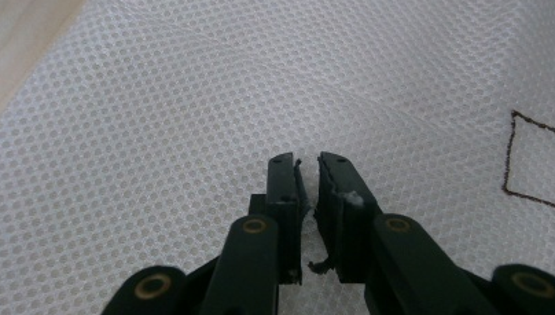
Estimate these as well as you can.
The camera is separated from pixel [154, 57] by 144 millimeters.
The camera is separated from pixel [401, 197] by 127 millimeters.
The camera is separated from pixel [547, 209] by 125 millimeters.
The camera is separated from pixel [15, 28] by 146 millimeters.
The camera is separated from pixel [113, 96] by 138 millimeters.
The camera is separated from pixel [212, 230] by 122 millimeters.
